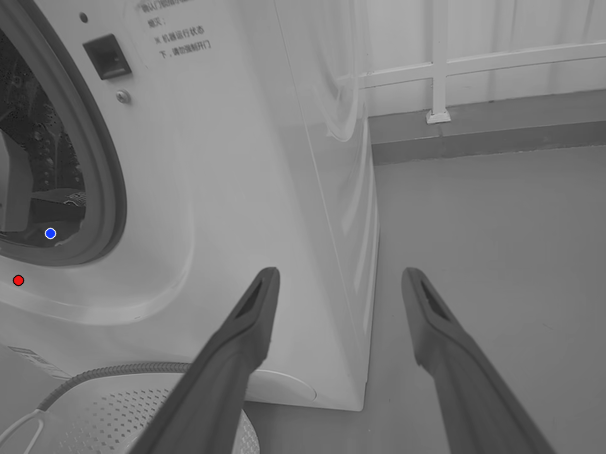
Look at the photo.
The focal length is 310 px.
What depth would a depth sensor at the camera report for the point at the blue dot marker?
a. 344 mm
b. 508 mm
a

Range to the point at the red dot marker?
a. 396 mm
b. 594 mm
a

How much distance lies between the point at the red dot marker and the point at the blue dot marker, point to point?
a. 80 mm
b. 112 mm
b

